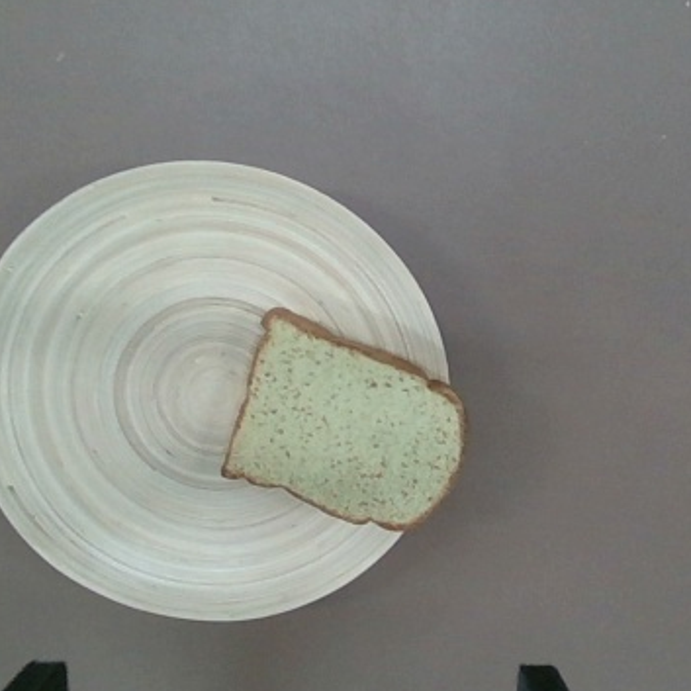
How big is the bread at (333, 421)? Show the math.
True span ≈ 14.0 cm
Opposite edges: (247, 390), (459, 466)
Span in the image = √((459 - 247)² + (466 - 390)²) = 225 px
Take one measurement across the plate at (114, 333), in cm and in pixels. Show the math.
True span ≈ 29.7 cm
Opposite edges: (130, 603), (265, 171)
Span in the image = √((265 - 130)² + (603 - 171)²) = 453 px
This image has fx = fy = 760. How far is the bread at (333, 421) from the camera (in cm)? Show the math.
Depth = focal length · true span / span in the image = 760 · 14.0 / 225 = 47.3 cm
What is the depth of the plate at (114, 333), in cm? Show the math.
Depth = focal length · true span / span in the image = 760 · 29.7 / 453 = 49.8 cm
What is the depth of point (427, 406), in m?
0.46
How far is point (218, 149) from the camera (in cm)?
46.1
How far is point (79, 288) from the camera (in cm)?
46.0
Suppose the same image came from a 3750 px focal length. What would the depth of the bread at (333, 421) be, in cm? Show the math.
Depth = focal length · true span / span in the image = 3750 · 14.0 / 225 = 233.3 cm
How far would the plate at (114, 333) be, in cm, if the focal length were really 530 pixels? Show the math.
Depth = focal length · true span / span in the image = 530 · 29.7 / 453 = 34.7 cm
